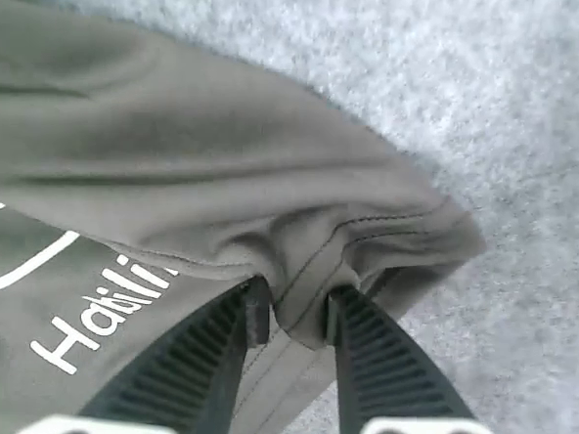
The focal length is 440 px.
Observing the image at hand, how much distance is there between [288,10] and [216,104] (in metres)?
0.035

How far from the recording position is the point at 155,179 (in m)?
0.136

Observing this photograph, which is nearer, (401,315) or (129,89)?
(129,89)

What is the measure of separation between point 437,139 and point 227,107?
0.069 meters

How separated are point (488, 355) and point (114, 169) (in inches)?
6.11

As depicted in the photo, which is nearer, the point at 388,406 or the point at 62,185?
the point at 388,406

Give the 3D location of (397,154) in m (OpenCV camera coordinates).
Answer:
(0.034, -0.020, 0.140)

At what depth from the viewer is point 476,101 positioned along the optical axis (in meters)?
0.141

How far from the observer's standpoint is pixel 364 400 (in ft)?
0.281

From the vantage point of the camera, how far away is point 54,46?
0.398 feet

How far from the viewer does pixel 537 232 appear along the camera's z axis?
158 millimetres

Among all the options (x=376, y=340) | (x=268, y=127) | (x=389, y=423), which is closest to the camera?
(x=389, y=423)

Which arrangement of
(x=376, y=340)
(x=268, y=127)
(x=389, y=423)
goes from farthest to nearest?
(x=268, y=127) → (x=376, y=340) → (x=389, y=423)

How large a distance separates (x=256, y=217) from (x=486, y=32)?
0.089m

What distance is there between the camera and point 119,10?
0.128 m

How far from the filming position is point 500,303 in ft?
0.553

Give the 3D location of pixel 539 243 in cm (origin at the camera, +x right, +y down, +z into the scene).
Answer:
(8.9, 1.0, 16.0)

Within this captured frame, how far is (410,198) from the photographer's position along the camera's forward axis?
137mm

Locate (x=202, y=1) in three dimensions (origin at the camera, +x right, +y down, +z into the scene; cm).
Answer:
(-2.5, -6.3, 12.9)

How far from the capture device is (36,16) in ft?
0.387

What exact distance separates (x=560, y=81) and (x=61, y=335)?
0.611ft

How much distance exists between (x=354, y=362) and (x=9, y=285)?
121 mm
